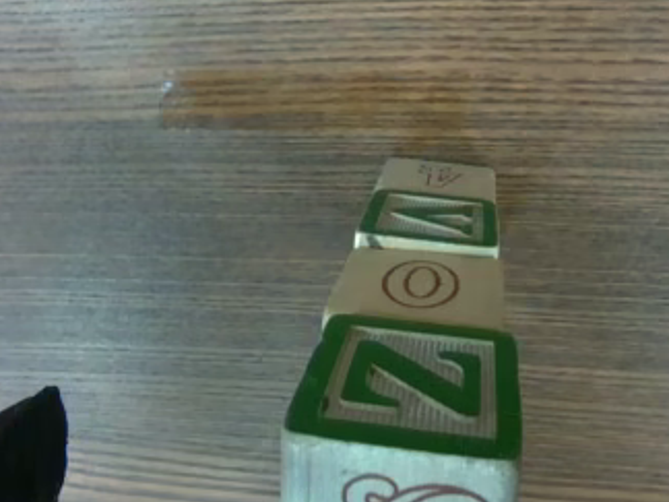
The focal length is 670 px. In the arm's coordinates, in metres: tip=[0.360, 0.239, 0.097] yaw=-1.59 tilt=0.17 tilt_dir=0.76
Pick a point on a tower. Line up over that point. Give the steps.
Tower: pixel (405, 385)
Spot straight below the gripper: (386, 432)
Error right in the picture: about 0.002 m
Error up in the picture: about 0.008 m
Picture right, in the arm's axes = (cos(yaw), sin(yaw)) = (cos(-1.59), sin(-1.59)) = (-0.019, -1.000)
Picture up, in the arm's axes = (-sin(yaw), cos(yaw)) = (1.000, -0.019)
Move = error right * picture right + error up * picture up = 0.002 * (-0.019, -1.000) + 0.008 * (1.000, -0.019) = (0.008, -0.002) m
Target = tip + move = (0.360, 0.239) + (0.008, -0.002) = (0.368, 0.237) m
Distance to move = sqrt(0.008^2 + (-0.002)^2) = 0.008 m
Already lined up (within 0.02 m)? 0.008 < 0.02, so yes
